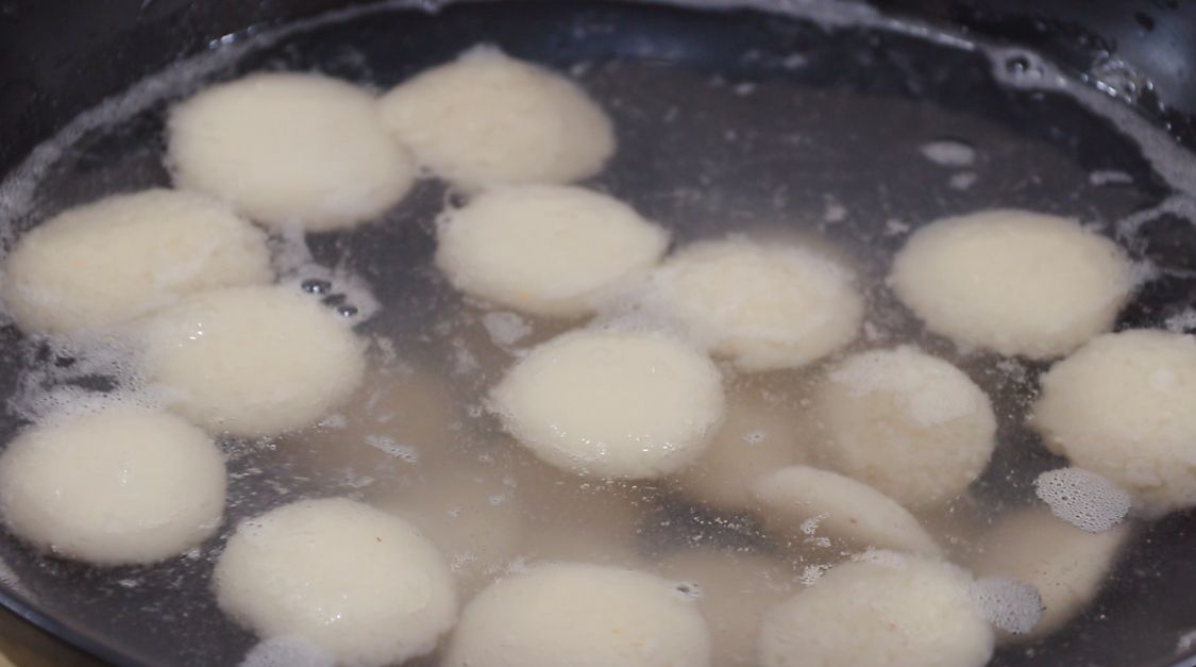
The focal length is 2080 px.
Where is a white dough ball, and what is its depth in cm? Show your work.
Location: (289, 150)
Edges: (168, 129), (414, 173)
Apparent size = √((414 - 168)² + (173 - 129)²) = 250 px
Actual size ≈ 4.5 cm
Distance from the camera = focal length × actual size / apparent size = 2080 × 4.5 / 250 = 37.4 cm
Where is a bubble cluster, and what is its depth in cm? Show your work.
Location: (1008, 603)
Edges: (972, 586), (1039, 618)
Apparent size = √((1039 - 972)² + (618 - 586)²) = 74 px
Actual size ≈ 1.1 cm
Distance from the camera = focal length × actual size / apparent size = 2080 × 1.1 / 74 = 30.9 cm
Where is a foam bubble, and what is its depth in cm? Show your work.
Location: (1082, 498)
Edges: (1034, 480), (1126, 514)
Apparent size = √((1126 - 1034)² + (514 - 480)²) = 98 px
Actual size ≈ 1.5 cm
Distance from the camera = focal length × actual size / apparent size = 2080 × 1.5 / 98 = 31.8 cm
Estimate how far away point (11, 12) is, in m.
0.364
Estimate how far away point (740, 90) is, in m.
0.406
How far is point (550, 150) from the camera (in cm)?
37.8
